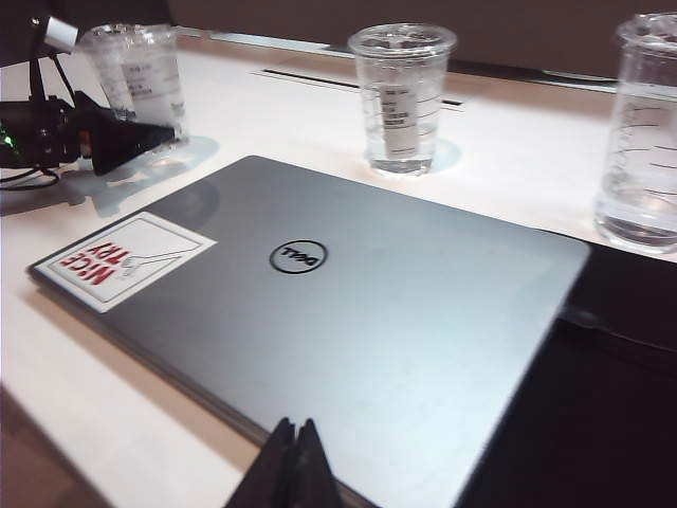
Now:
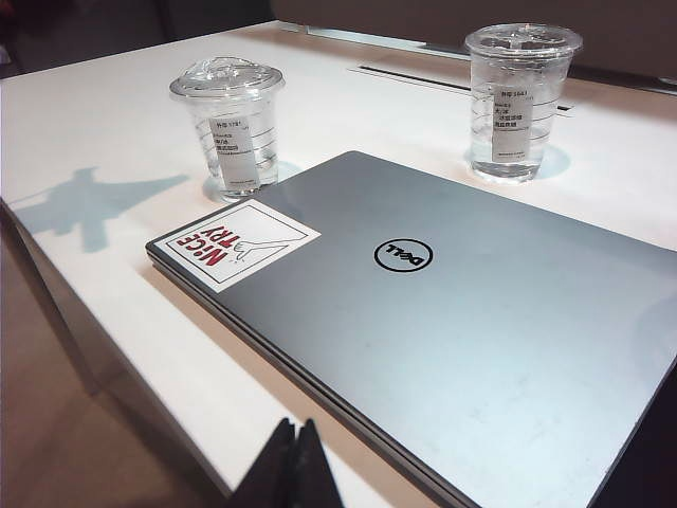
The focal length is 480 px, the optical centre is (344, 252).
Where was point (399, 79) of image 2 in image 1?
[301, 82]
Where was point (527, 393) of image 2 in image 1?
[411, 378]
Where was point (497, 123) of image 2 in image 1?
[386, 121]
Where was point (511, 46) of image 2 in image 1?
[390, 45]
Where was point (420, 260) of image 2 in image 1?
[315, 260]
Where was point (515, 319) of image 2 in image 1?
[403, 308]
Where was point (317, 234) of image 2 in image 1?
[213, 242]
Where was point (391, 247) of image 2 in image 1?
[287, 249]
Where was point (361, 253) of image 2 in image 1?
[257, 258]
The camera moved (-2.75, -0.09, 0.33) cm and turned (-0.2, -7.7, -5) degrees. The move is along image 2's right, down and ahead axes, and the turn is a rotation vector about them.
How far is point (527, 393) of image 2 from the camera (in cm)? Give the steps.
In image 1: (411, 378)
Lens distortion: small
Without the rotation = (411, 378) rotated by (0.2, 7.7, 5) degrees = (467, 388)
Disparity in x = 467 - 527 = -60 px
Pixels from centre = 467 - 344 = 123 px
Depth = (focal length × move right - pixels from centre × move ahead) / disparity = (480 × (-2.75) - 123 × 0.33) / (-60) = (-1320 - 40.59) / (-60) = -1360.59 / (-60) = 22.7 cm
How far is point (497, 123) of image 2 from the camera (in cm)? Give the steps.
In image 1: (386, 121)
Lens distortion: small
Without the rotation = (386, 121) rotated by (0.2, 7.7, 5) degrees = (464, 123)
Disparity in x = 464 - 497 = -33 px
Pixels from centre = 464 - 344 = 120 px
Depth = (focal length × move right - pixels from centre × move ahead) / disparity = (480 × (-2.75) - 120 × 0.33) / (-33) = (-1320 - 39.6) / (-33) = -1359.6 / (-33) = 41.2 cm
